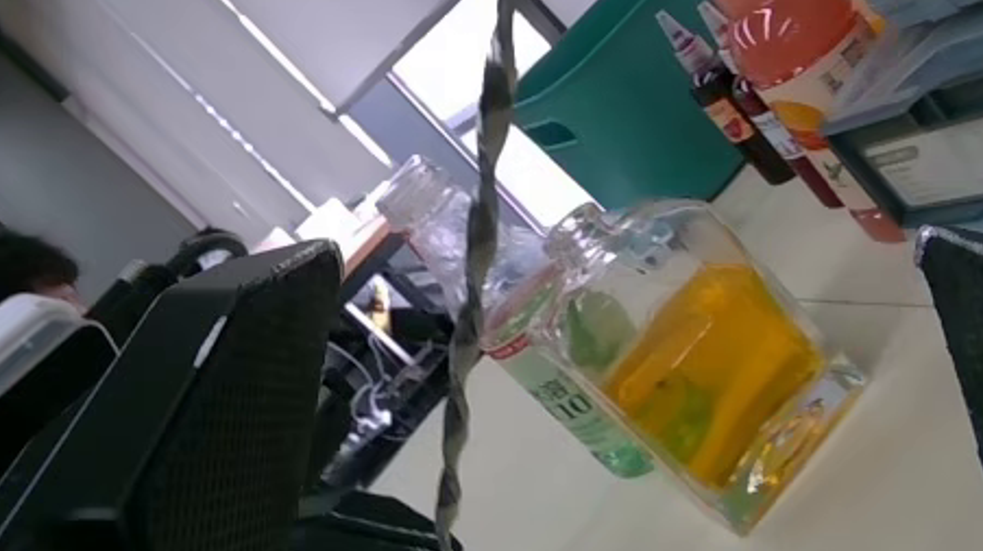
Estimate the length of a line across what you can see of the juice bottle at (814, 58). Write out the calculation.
True span ≈ 6.1 cm
Endpoints: (762, 99), (866, 20)
Apparent span = √((866 − 762)² + (99 − 20)²) = 131 px
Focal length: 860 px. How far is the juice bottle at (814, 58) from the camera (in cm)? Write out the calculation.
Distance from the camera = focal length × true span ÷ apparent span = 860 × 6.1 ÷ 131 = 40.0 cm
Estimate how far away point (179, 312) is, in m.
0.07
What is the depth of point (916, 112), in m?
0.33
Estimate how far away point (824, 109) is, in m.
0.41
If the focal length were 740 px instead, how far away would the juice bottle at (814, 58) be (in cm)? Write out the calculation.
Distance from the camera = focal length × true span ÷ apparent span = 740 × 6.1 ÷ 131 = 34.5 cm
